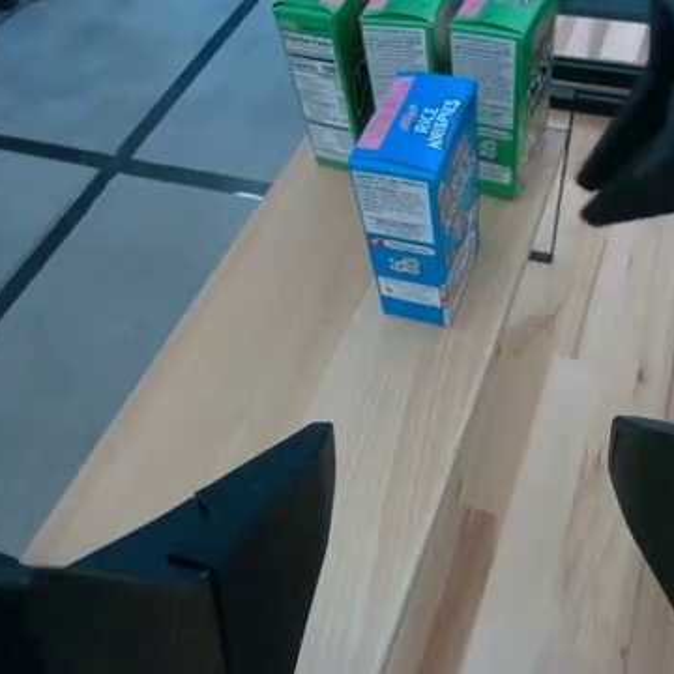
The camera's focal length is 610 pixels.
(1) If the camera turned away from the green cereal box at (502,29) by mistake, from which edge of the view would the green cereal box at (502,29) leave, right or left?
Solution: right
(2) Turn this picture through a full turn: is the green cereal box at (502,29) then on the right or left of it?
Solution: right
